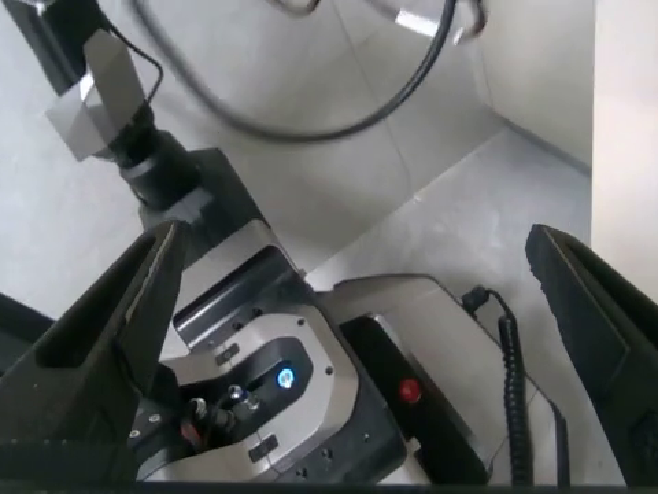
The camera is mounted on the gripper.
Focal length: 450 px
Looking at this photo, what's the depth of point (376, 102)? Round it. Answer in a sentence.
Seen from the camera, point (376, 102) lies at a depth of 88 centimeters.
Locate the floor and estimate the distance from the camera (cm).
(0, 83), 54 centimeters
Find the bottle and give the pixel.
No bottle in view, so I can't say.
